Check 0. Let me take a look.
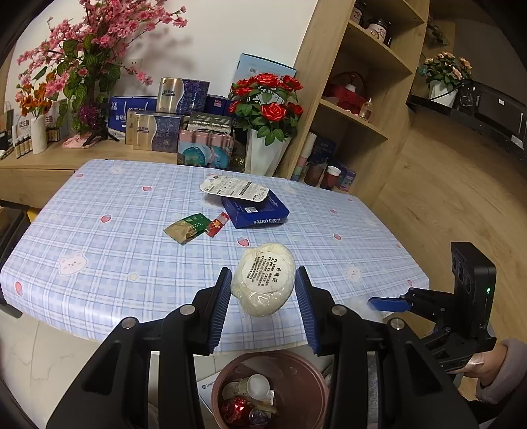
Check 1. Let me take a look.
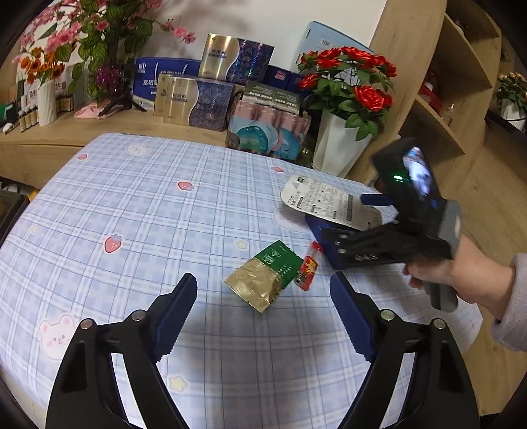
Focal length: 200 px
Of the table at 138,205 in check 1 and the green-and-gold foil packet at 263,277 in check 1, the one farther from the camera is the table.
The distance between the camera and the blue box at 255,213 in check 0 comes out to 47 cm.
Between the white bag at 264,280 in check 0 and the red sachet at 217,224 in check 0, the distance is 34 cm.
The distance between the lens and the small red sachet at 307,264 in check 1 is 26 cm.
